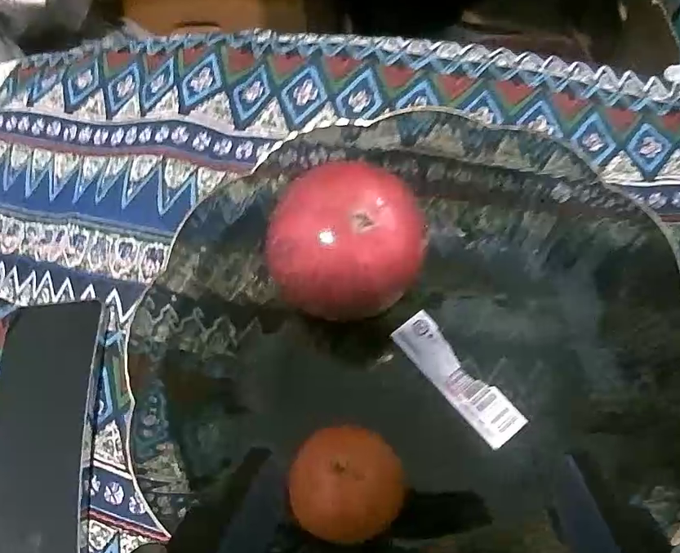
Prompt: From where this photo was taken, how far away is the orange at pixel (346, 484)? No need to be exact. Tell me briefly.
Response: About 17 cm from the camera.

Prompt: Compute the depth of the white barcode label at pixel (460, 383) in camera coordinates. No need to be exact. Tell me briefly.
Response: Estimated at 22 cm.

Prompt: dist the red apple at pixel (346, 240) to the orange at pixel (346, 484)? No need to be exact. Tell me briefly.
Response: I get 9 cm.

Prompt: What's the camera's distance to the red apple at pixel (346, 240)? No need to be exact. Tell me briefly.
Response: Close to 20 cm.

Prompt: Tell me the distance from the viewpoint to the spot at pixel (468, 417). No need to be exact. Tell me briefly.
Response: It's about 21 cm away.

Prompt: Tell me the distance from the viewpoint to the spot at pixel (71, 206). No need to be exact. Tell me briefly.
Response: It's roughly 29 cm from the lens.

